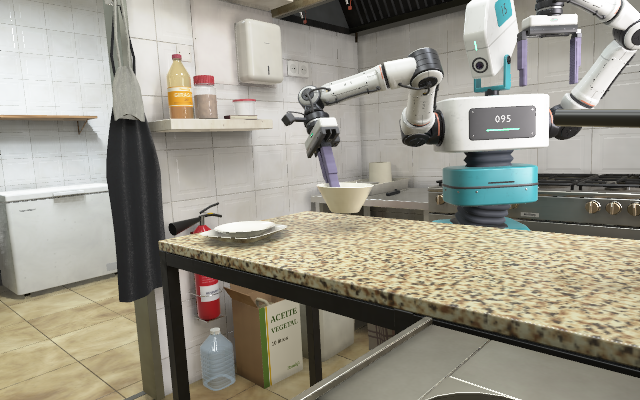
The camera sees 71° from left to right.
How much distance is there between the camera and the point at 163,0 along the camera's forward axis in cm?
199.5

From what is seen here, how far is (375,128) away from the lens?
9.797ft

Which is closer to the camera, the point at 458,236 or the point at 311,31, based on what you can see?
the point at 458,236

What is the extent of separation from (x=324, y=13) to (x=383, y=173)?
1.038m

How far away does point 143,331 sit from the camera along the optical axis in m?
2.056

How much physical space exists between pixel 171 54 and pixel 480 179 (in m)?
1.457

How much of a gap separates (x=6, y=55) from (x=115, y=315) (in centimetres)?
263.6

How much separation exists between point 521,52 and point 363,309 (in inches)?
35.92

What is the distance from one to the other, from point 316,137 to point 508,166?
647 millimetres

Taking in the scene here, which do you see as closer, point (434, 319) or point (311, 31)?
point (434, 319)

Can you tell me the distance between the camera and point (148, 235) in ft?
6.353

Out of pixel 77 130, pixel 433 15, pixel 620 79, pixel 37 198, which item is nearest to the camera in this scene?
pixel 620 79

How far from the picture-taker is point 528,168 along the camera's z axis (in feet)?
4.557

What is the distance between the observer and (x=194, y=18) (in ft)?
6.895

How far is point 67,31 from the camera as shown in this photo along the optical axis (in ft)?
14.333

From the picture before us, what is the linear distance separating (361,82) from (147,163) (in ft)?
3.768

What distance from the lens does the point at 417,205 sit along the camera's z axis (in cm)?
220.6

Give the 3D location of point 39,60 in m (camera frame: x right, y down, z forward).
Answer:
(-2.615, -1.301, 4.207)

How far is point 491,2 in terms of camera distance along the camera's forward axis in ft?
4.271

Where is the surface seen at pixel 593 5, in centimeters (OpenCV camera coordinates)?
(72.6, -51.6, 119.8)

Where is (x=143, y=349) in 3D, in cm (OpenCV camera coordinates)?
(-81.4, 68.9, 208.0)

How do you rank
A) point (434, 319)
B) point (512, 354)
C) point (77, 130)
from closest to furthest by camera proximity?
point (512, 354), point (434, 319), point (77, 130)

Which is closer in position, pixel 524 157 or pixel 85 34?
pixel 524 157
